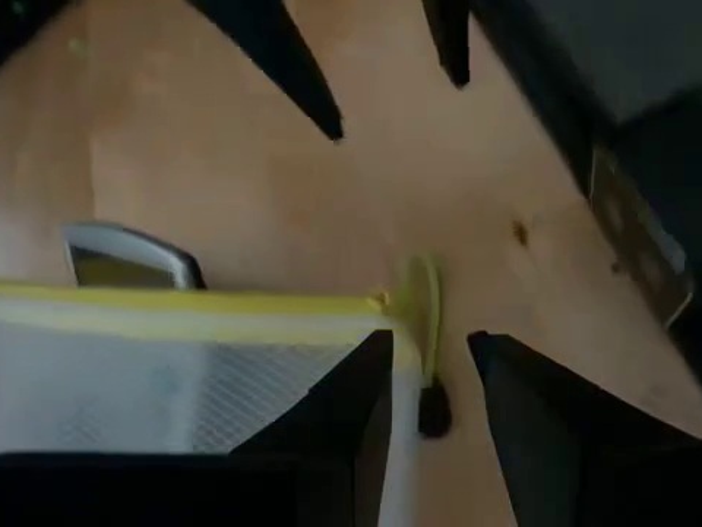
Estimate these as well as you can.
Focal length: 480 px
(1) What is the distance between the camera and point (x=189, y=319)? Give it in m. Digits only.
Solution: 0.166
(2) What is the distance between the camera and point (x=250, y=252)? Give it in m. Digits only.
Solution: 0.237
(3) What is the distance between the camera and point (x=672, y=170)? Give it in m. Digits only.
Solution: 0.104
(4) What is the distance between the camera and point (x=144, y=243)? Give it in m. Digits only.
Solution: 0.191
(5) What is the distance between the camera and point (x=3, y=368)? Give it in m. Digits only.
Solution: 0.200
(6) What is the distance between the camera and point (x=261, y=202)? Give it in m. Digits only.
Solution: 0.244
